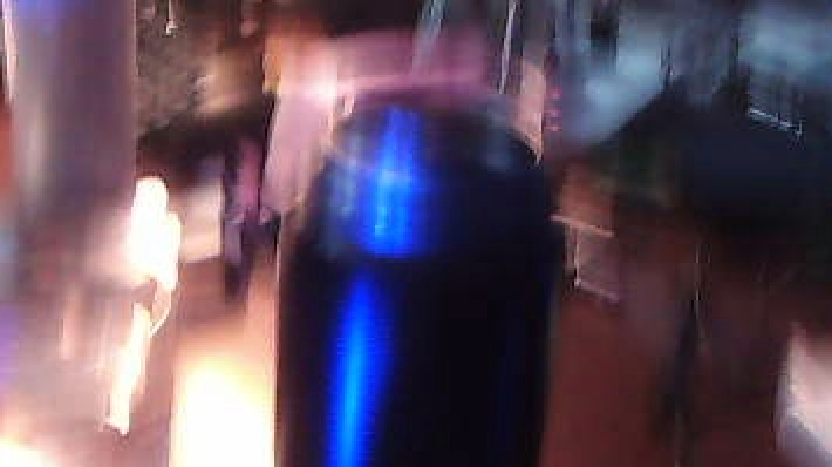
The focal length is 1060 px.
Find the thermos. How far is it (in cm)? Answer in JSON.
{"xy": [413, 393], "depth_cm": 21.1}
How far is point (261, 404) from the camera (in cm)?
45.5
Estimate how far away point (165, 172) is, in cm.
64.4
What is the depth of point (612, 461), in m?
0.433
